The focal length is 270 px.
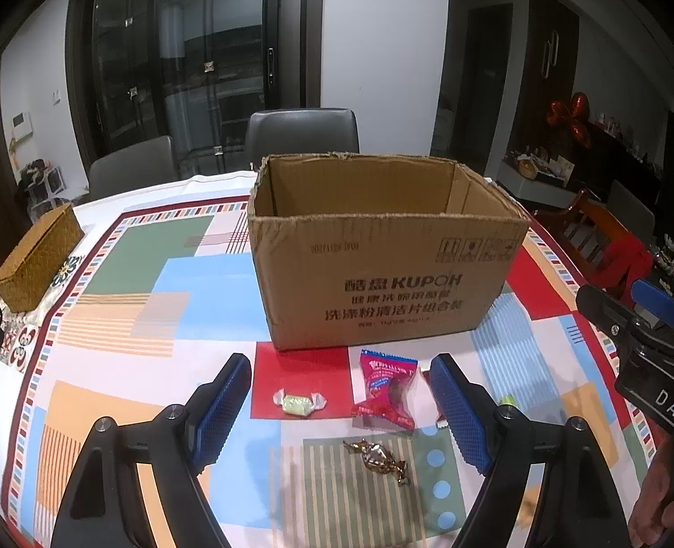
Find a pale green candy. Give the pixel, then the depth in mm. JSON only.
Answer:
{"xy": [299, 403], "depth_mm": 219}

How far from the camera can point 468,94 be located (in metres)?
2.456

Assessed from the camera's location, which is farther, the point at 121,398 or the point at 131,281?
the point at 131,281

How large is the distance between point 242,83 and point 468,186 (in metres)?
1.364

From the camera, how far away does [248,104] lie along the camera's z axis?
1189mm

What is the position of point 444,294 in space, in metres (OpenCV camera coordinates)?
(0.096, 0.017, 0.230)

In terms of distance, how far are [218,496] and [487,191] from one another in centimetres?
38.5

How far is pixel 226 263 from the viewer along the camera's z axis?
0.365 m

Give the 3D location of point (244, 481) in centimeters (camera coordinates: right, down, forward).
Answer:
(-7.8, 17.1, 16.9)

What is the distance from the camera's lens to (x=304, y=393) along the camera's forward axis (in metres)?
0.235

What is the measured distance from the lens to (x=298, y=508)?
156 millimetres

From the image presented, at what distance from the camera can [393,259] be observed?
0.196m

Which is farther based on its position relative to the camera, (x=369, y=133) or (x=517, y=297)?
(x=369, y=133)

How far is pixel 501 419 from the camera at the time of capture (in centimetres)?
6.5

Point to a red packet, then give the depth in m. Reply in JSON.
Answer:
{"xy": [385, 391], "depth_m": 0.206}

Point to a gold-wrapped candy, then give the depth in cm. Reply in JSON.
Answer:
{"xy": [379, 461], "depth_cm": 17.5}

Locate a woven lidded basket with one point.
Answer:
[37,260]

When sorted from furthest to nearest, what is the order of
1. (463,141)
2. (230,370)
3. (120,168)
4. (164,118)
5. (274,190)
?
(463,141) → (164,118) → (120,168) → (274,190) → (230,370)

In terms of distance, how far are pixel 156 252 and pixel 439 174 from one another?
0.442 m

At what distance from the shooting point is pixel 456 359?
10.31 inches

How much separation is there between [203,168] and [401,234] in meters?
1.615
